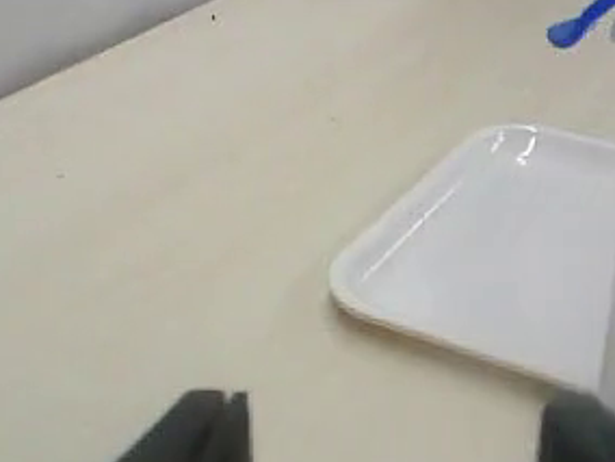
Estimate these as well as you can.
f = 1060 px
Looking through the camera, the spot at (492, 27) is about 70 cm away.
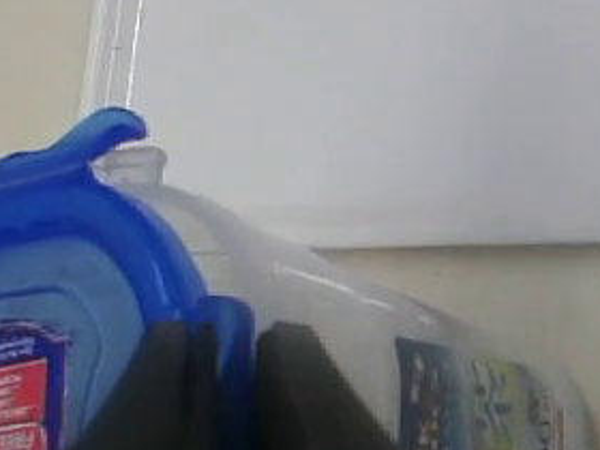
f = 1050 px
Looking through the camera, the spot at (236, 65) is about 38 cm away.
